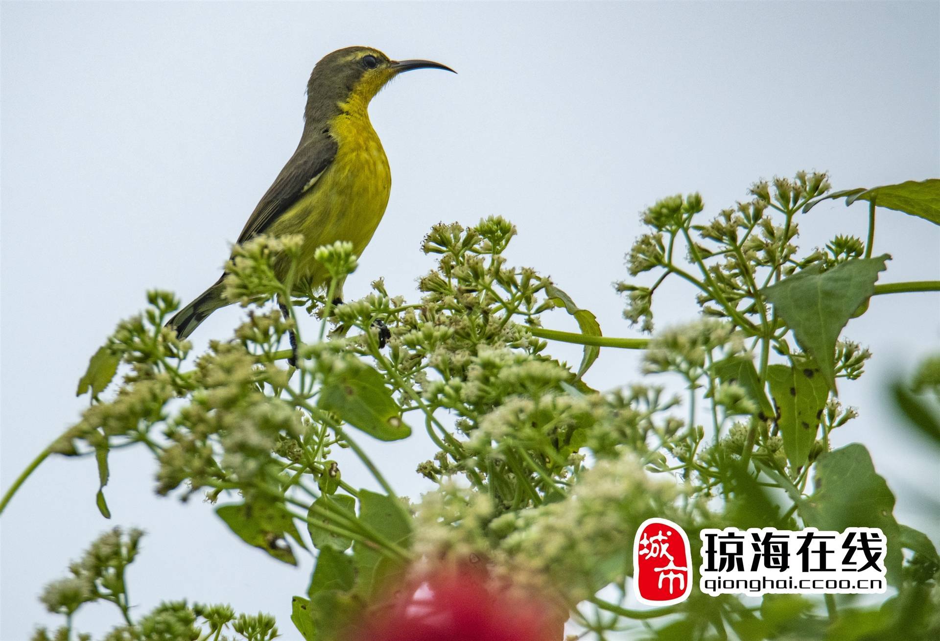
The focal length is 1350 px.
Find the distance between the yellow bird and the camera.
0.344 m.
